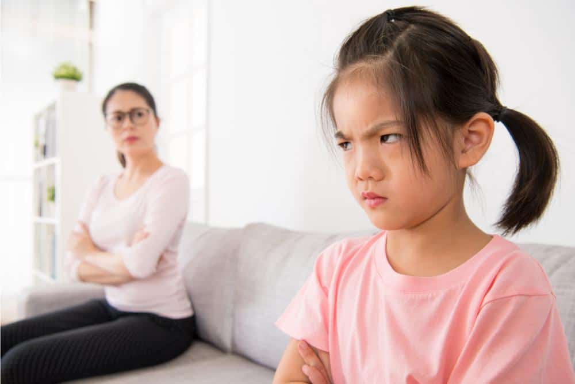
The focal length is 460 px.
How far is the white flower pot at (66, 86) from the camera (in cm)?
337.1
